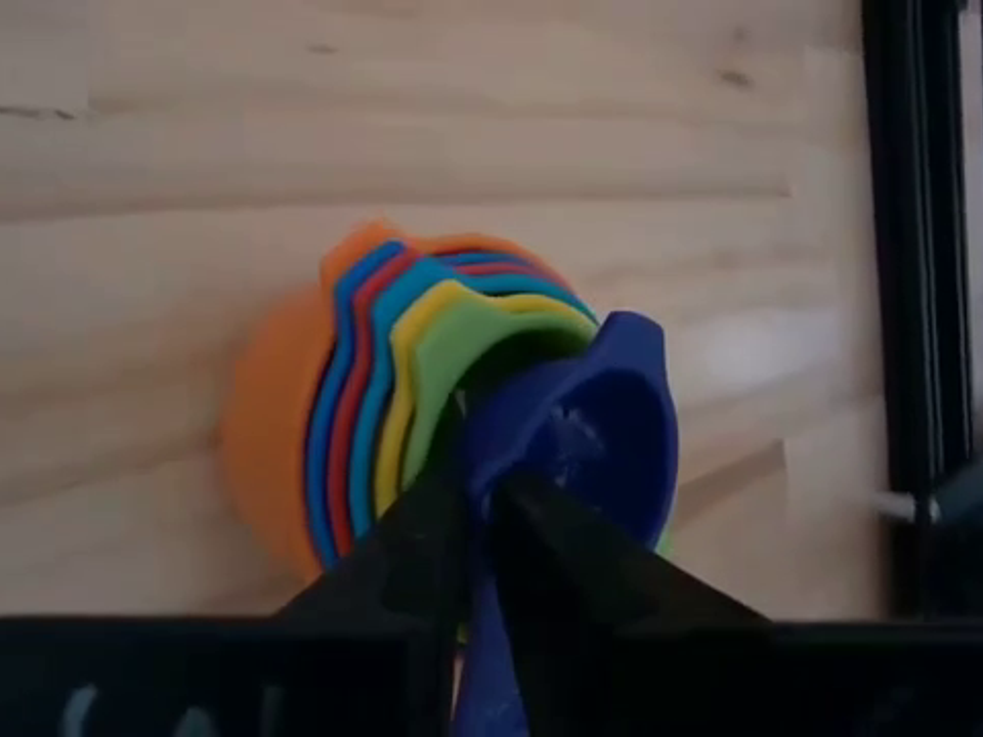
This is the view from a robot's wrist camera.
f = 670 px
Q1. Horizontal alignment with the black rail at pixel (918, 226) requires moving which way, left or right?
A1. right

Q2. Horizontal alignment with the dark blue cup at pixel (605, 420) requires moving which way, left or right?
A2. right

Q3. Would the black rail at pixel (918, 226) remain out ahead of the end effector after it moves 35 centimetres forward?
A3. No

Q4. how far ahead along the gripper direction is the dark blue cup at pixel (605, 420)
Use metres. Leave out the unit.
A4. 0.025

